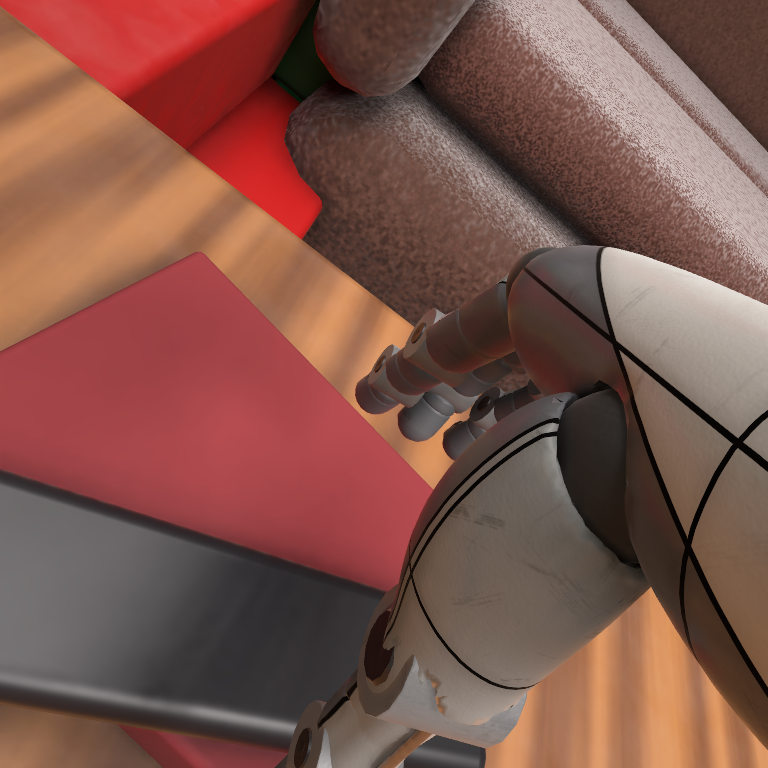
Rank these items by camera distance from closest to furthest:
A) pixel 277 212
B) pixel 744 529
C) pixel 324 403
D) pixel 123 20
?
1. pixel 744 529
2. pixel 324 403
3. pixel 123 20
4. pixel 277 212

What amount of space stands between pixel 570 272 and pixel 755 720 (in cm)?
7.3

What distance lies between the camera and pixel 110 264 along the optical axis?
0.30 metres

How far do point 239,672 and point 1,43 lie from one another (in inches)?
13.07

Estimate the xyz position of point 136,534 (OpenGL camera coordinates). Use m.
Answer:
(-0.077, -0.047, -0.200)

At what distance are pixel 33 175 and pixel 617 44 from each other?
1089mm

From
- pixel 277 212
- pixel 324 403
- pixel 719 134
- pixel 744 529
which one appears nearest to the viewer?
pixel 744 529

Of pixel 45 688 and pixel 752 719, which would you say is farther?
pixel 45 688

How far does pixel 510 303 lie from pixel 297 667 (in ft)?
0.48

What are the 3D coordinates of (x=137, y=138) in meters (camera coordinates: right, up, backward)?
(-0.136, 0.135, -0.354)

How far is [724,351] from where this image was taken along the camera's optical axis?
0.244 feet

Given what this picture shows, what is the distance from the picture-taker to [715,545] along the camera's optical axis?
2.46 inches

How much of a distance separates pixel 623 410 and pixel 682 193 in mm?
893

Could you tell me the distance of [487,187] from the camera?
2.727 ft

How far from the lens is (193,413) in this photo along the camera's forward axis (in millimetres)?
255

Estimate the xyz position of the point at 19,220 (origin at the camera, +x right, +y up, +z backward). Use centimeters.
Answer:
(-16.1, 7.2, -28.3)

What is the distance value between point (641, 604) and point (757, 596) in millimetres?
398

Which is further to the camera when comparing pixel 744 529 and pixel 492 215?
pixel 492 215

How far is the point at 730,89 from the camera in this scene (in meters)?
1.51

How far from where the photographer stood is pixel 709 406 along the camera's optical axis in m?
0.07

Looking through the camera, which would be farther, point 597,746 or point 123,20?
point 123,20

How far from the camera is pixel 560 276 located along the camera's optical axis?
0.374 ft

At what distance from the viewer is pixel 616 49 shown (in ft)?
3.51
